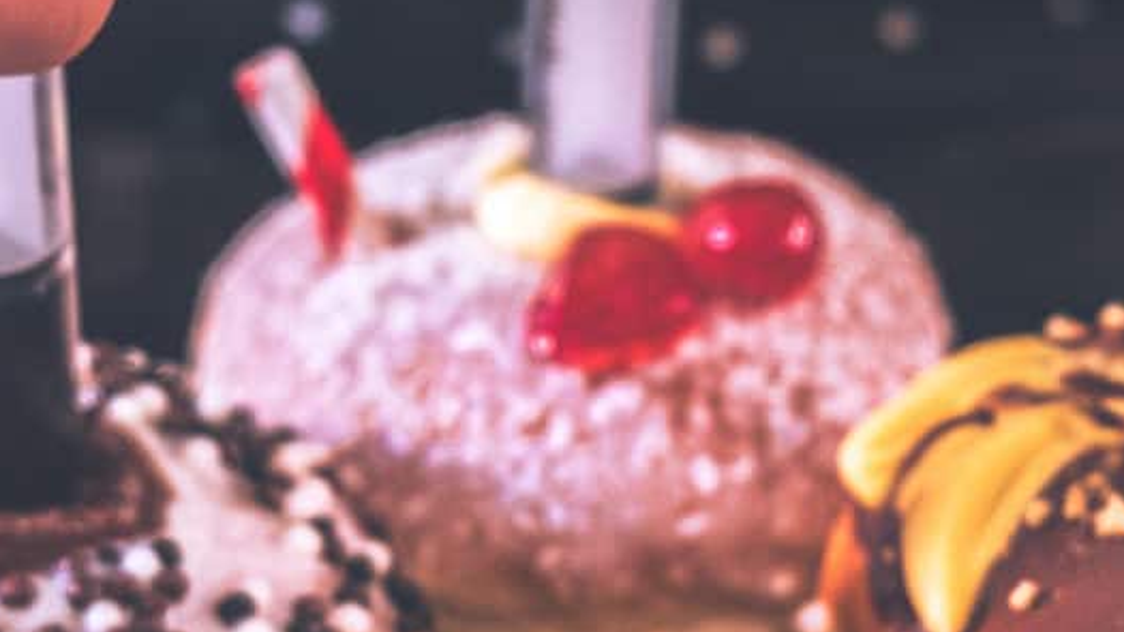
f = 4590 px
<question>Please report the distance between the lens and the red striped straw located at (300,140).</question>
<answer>Roughly 48.2cm</answer>
